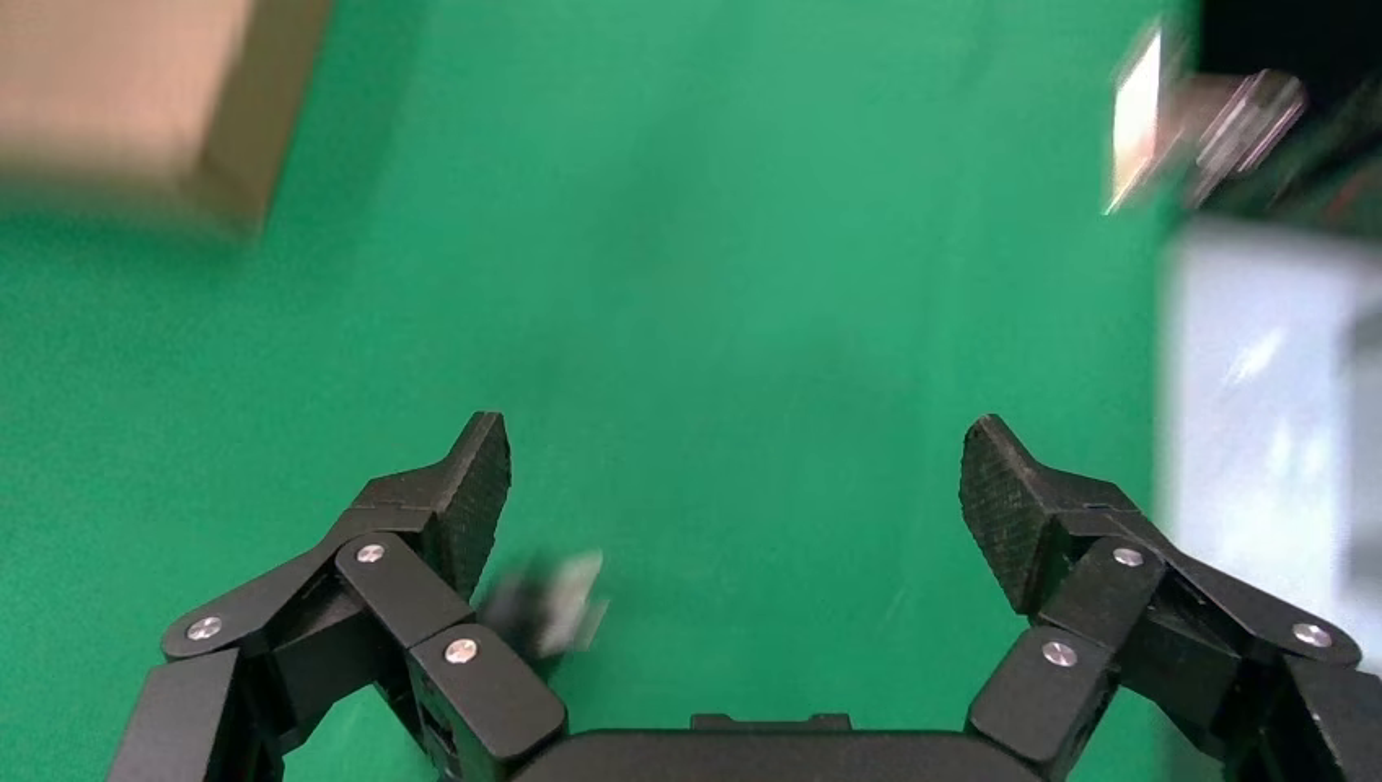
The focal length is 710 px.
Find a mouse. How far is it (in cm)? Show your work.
Pixel: (545, 598)
Edge pixels: (519, 567), (594, 634)
Size in the image = √((594 − 519)² + (634 − 567)²) = 101 px
Physical size ≈ 3.8 cm
Distance from the camera = focal length × physical size ÷ size in the image = 710 × 3.8 ÷ 101 = 26.7 cm
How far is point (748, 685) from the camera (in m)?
0.268
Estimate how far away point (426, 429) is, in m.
0.275
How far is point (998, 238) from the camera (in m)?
0.297
